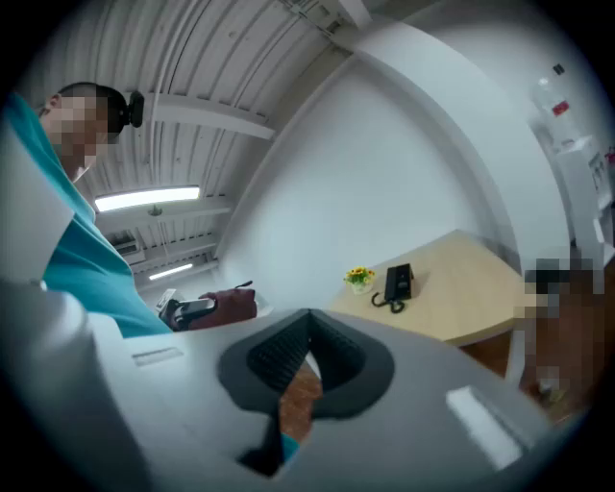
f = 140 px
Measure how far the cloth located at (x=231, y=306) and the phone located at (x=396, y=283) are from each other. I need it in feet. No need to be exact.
Approximately 2ft
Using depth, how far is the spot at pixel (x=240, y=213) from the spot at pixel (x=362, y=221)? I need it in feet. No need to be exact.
Approximately 7ft
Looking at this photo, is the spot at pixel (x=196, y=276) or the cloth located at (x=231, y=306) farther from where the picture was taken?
The spot at pixel (x=196, y=276)
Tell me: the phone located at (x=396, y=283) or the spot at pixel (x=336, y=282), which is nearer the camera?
The phone located at (x=396, y=283)
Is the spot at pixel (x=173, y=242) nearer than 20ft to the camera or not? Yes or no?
Yes
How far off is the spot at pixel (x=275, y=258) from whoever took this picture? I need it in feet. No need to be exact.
Approximately 7ft
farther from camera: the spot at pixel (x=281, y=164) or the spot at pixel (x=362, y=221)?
The spot at pixel (x=281, y=164)
